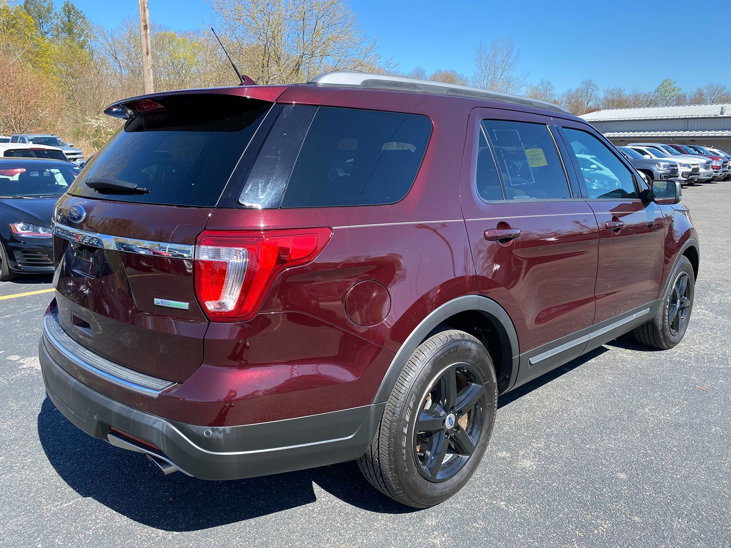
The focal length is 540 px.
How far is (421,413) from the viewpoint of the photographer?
8.02 feet

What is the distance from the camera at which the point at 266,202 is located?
1.97 meters

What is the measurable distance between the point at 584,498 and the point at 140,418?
82.0 inches

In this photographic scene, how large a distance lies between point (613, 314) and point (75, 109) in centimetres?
4790

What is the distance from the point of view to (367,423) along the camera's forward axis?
2.21m

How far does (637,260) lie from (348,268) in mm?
2665

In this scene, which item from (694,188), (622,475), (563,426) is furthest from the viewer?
(694,188)

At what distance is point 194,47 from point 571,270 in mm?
34557

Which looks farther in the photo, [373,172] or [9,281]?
[9,281]

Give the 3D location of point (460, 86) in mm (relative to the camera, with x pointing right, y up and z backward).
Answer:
(541, 1064, -3066)

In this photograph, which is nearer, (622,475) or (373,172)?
(373,172)

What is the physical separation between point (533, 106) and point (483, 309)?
149 centimetres

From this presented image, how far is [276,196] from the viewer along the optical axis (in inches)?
78.4

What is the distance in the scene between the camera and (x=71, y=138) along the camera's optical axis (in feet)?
124

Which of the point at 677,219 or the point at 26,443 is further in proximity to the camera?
the point at 677,219

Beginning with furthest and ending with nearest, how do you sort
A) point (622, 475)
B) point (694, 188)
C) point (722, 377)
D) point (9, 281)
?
1. point (694, 188)
2. point (9, 281)
3. point (722, 377)
4. point (622, 475)

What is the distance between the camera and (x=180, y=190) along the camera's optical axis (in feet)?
6.87

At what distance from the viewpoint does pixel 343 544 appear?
2322mm

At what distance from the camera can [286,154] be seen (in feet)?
6.75

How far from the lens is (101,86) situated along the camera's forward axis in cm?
4328

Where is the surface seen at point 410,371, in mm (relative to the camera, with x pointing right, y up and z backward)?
(191, -417, -2312)

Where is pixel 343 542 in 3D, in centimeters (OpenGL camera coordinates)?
(-10, -116, -234)

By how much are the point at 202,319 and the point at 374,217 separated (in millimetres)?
781
